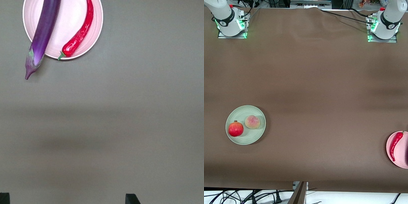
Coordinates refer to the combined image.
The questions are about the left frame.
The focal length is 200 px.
Input: displacement to the purple eggplant near (42, 33), fingertip origin, gripper axes
Use centimeters.
Output: left 8.1, then up 25.0, then forward 32.2
Input: How far to the left or right of where the gripper is pointing is the red chili pepper near (80, 33)? Use centimeters.
Output: right 0.9
Input: Along the tool's pointing axis, how far past the tip is the red chili pepper near (80, 33)? Use centimeters. Digits only.
Output: 34.8
Input: The red chili pepper near (80, 33): does the gripper go up or down in its camera picture to point straight at it?
Output: up
